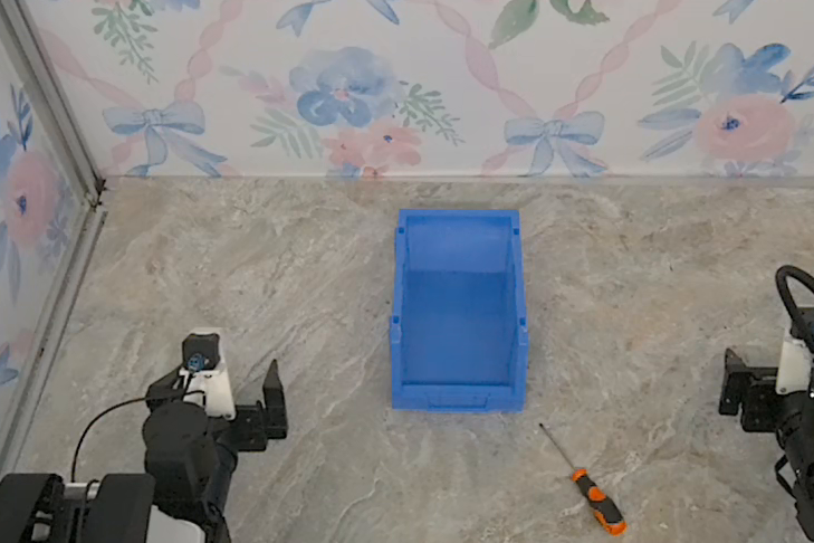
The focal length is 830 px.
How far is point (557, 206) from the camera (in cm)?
120.0
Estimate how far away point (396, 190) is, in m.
1.226
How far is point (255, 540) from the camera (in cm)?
89.4
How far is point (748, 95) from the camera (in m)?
1.144
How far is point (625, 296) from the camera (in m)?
1.102
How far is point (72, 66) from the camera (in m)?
1.106
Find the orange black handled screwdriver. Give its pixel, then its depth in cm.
(591, 492), 91.6 cm
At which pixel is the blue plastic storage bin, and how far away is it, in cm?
(458, 335), 108.6 cm
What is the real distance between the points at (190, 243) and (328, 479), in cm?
41.3
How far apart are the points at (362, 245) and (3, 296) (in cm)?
46.1
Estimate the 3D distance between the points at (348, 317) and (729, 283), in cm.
50.8
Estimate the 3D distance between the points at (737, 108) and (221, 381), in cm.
79.4
